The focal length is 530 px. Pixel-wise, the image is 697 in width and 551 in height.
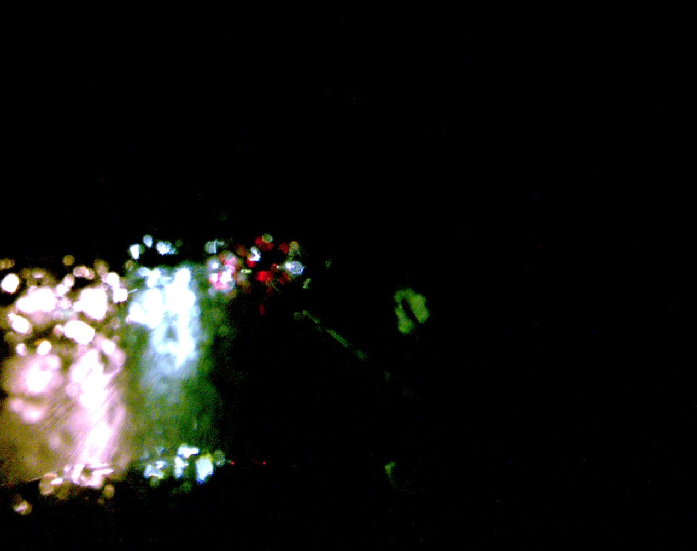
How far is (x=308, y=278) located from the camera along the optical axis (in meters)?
29.3

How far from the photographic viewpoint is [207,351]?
8452mm

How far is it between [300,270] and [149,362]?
1022 inches

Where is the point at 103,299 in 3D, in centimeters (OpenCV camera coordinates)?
(-522, 54, 1070)

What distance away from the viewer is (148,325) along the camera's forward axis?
35.9 ft

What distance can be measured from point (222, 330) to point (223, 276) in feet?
44.6

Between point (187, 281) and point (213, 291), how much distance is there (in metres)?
4.26

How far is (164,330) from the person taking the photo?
10.3m

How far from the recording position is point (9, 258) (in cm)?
3157

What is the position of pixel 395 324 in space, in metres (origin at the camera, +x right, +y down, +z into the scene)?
(0.71, 0.75, 8.68)

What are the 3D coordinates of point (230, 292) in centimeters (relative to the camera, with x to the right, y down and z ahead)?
(-530, 81, 2394)

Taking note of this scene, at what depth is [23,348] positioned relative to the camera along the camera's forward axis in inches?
320

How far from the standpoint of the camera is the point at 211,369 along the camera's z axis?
7.07 meters

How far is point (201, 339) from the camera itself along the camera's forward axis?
967 centimetres

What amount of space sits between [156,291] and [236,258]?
5918mm

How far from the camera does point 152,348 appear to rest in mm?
8523

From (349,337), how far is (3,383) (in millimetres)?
5645
